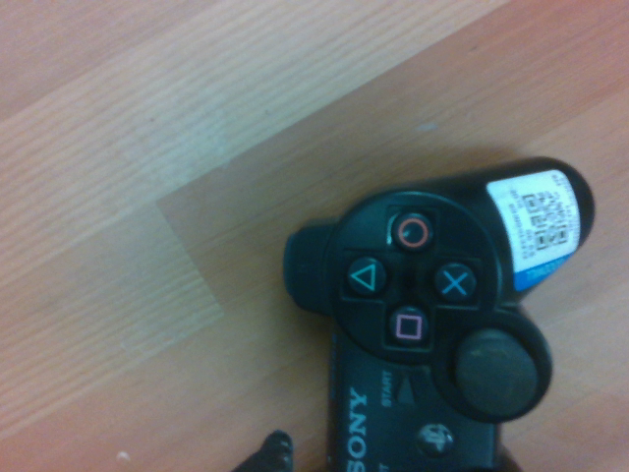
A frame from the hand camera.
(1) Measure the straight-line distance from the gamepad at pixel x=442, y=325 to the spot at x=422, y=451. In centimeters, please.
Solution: 3.5
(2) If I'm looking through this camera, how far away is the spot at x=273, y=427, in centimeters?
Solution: 20.3
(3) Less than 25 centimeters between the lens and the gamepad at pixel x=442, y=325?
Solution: Yep
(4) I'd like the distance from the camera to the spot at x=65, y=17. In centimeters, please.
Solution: 18.9
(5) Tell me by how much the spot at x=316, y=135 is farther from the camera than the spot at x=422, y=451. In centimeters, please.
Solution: 3.7
